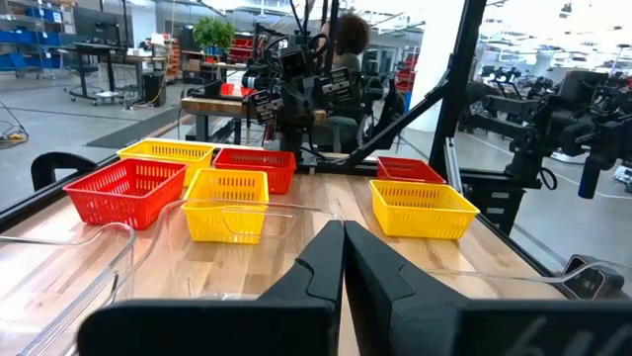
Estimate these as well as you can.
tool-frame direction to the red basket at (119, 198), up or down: Down.
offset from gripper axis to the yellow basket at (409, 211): Right by 13.0 cm, down by 15.8 cm.
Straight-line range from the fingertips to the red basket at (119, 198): 42.0 cm.
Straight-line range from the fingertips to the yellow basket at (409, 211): 40.9 cm.
